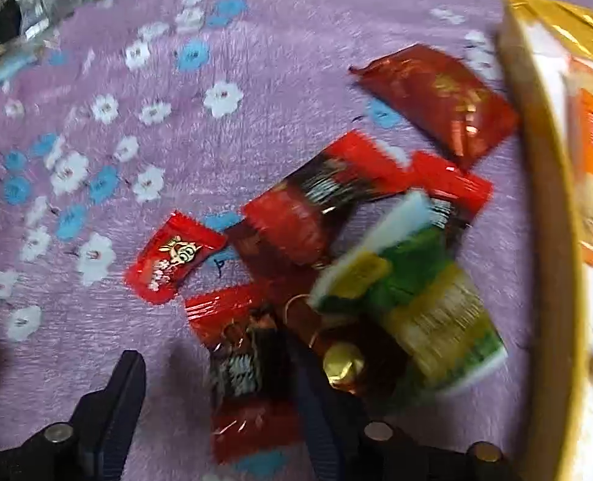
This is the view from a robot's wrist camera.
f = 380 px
depth of the surface at (71, 113): 21.3 centimeters.
the surface at (287, 446) vs the surface at (0, 458) closest: The surface at (0, 458).
estimated depth of the surface at (497, 181): 15.6 centimeters.
viewer distance to the surface at (361, 170): 14.8 centimeters.
larger camera distance the surface at (454, 330) or the surface at (275, 231): The surface at (275, 231).
dist the surface at (361, 170) to the surface at (275, 231): 4.3 centimeters.
